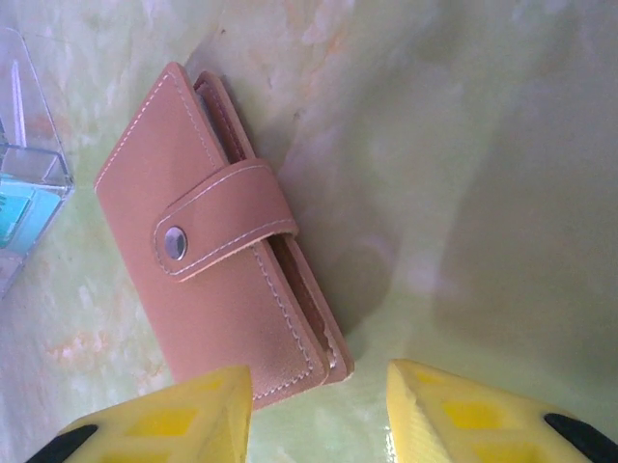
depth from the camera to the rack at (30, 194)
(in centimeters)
20.1 cm
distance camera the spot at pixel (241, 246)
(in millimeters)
99 mm
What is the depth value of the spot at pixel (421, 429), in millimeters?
66 mm
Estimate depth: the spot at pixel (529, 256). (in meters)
0.077 m
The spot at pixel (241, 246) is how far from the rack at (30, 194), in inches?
6.7 in
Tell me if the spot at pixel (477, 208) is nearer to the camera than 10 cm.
yes
